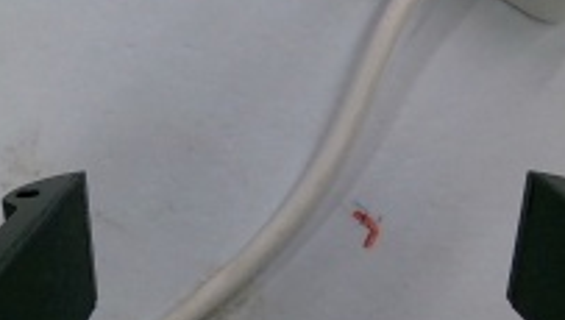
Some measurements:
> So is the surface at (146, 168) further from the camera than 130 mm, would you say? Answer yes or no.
yes
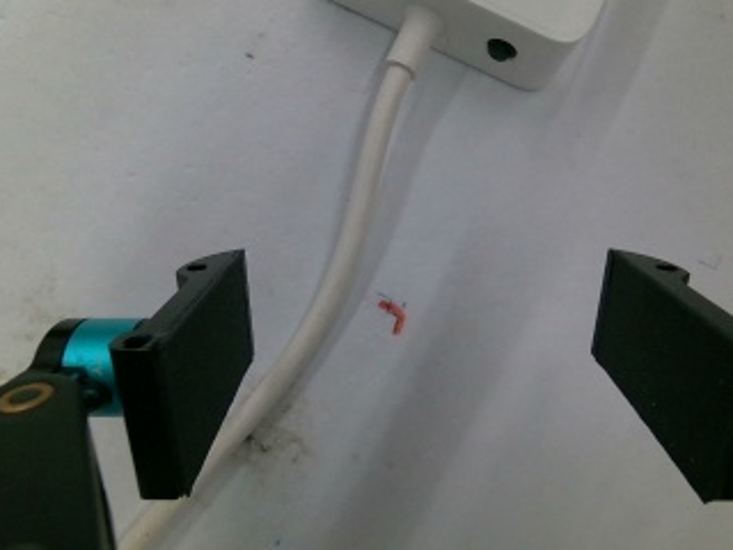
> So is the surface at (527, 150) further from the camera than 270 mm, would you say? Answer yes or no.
no
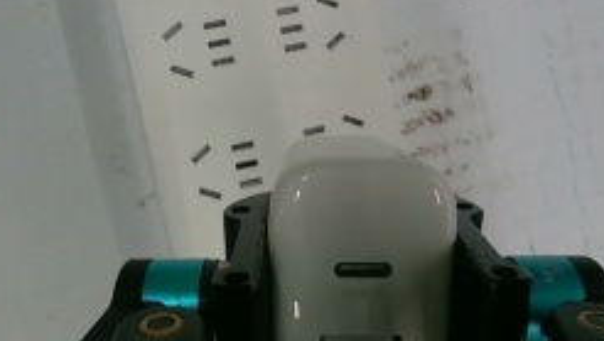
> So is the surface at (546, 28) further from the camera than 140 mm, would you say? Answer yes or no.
yes
